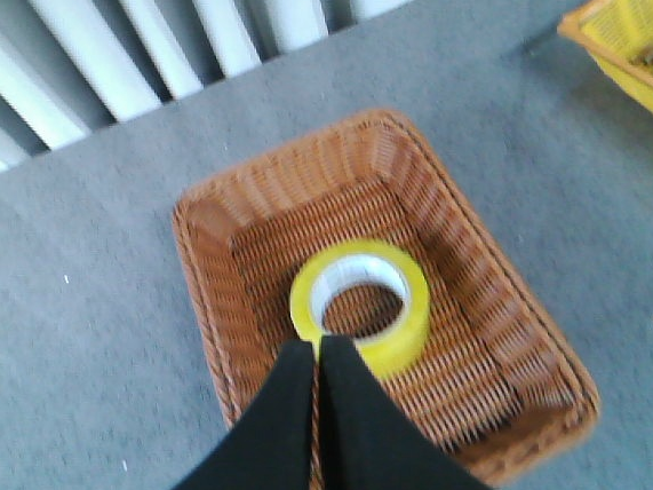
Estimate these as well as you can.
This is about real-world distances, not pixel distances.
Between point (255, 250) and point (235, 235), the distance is 0.03 metres.
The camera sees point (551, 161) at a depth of 0.55 metres.
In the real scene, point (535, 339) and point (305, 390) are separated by 0.35 metres, point to point.
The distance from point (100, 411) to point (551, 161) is 0.48 metres.
